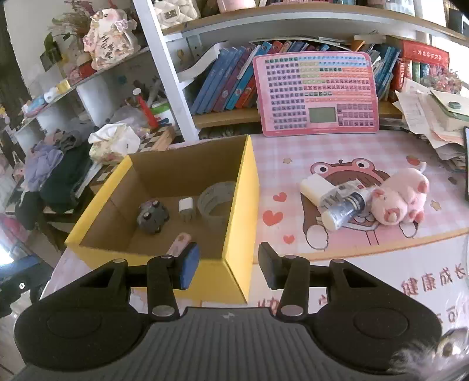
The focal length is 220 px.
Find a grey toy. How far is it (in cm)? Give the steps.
Position in the image: (152, 217)
Endpoints: (141, 230), (161, 202)
Apparent size = sqrt((161 - 141)^2 + (230 - 202)^2) = 34 px
True size ≈ 6.2 cm
Depth = focal length * true size / apparent size = 220 * 6.2 / 34 = 40.1 cm
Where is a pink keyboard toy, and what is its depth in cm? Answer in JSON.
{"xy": [315, 93], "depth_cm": 47.0}
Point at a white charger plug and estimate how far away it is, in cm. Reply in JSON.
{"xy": [186, 207], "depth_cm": 37.6}
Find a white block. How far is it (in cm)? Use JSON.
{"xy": [315, 187], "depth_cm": 34.1}
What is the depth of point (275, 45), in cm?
47.2
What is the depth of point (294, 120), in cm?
50.7
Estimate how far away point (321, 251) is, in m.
0.283
